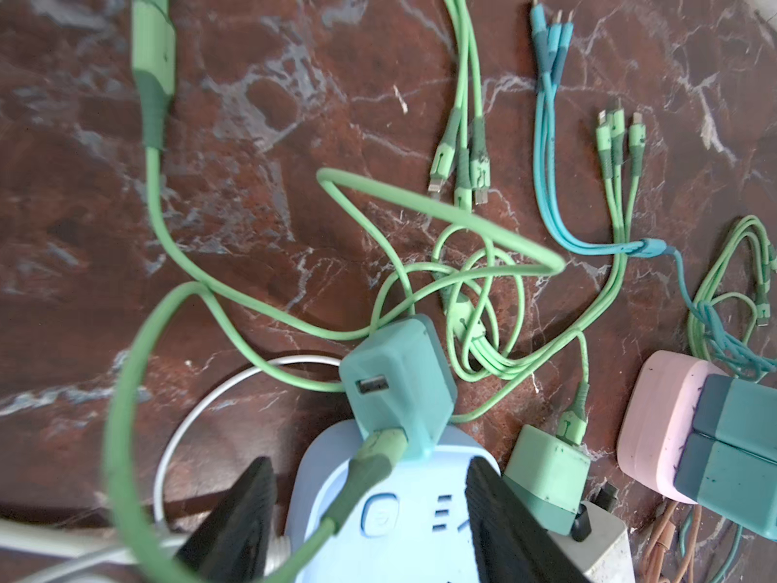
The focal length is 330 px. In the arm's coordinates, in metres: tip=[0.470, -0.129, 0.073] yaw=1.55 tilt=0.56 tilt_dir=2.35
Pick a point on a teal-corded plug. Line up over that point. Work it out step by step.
Teal-corded plug: pixel (396, 379)
Where the gripper would land: (312, 398)
Offset right in the picture ≈ 0.016 m
Offset up in the picture ≈ 0.022 m
Picture right, in the arm's axes = (cos(yaw), sin(yaw)) = (cos(1.55), sin(1.55)) = (0.021, 1.000)
Picture up, in the arm's axes = (-sin(yaw), cos(yaw)) = (-1.000, 0.021)
Move = offset right · picture right + offset up · picture up = 0.016 · (0.021, 1.000) + 0.022 · (-1.000, 0.021) = (-0.022, 0.016) m
Goal = tip + move = (0.470, -0.129) + (-0.022, 0.016) = (0.448, -0.113) m
Length of the move = √((-0.022)² + 0.016²) = 0.027 m
Lined up already (within 0.02 m)? 0.027 ≥ 0.02, so no
